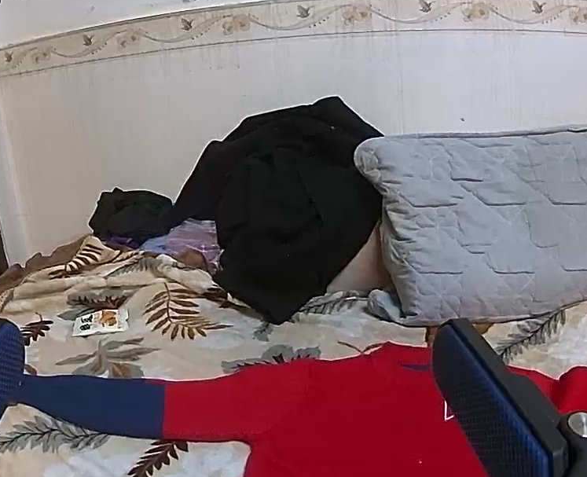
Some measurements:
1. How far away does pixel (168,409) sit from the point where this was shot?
61.2 cm
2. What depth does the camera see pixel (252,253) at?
90.6 cm
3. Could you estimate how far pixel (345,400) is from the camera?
62.7 cm
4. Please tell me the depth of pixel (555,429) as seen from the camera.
7.3 cm
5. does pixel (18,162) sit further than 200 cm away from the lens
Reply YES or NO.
NO
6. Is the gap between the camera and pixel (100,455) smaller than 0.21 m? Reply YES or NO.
NO
